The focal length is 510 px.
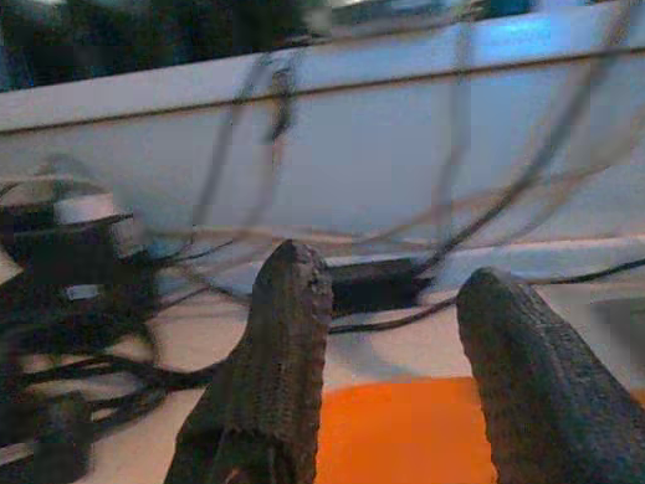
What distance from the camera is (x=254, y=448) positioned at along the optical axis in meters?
0.059

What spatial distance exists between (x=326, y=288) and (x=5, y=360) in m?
0.277

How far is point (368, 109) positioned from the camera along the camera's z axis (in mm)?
449

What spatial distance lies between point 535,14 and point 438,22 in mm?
77

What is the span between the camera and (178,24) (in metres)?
0.536

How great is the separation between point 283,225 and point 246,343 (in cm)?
42.6

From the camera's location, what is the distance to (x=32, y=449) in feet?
0.920

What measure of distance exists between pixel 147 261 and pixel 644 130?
1.523 ft

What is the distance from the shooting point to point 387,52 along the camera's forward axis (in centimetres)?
42.5

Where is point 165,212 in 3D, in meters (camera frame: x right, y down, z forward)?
(-0.159, -0.029, 0.526)

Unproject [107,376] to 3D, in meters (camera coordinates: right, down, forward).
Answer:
(-0.162, 0.102, 0.385)

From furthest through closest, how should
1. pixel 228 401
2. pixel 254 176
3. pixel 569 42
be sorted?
pixel 254 176 > pixel 569 42 > pixel 228 401

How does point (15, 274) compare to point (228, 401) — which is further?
point (15, 274)

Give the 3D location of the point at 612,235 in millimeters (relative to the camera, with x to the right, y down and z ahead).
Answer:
(265, -6, 444)

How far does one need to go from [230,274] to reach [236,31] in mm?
244

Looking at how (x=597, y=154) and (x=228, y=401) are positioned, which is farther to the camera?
(x=597, y=154)

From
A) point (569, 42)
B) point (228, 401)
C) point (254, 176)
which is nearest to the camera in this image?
point (228, 401)

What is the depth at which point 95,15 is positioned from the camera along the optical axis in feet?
1.761

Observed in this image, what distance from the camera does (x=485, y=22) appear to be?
406 mm

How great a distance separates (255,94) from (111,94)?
141mm

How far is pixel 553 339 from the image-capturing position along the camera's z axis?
0.069 metres

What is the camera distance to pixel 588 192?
43.3 cm

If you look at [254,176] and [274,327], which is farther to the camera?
[254,176]
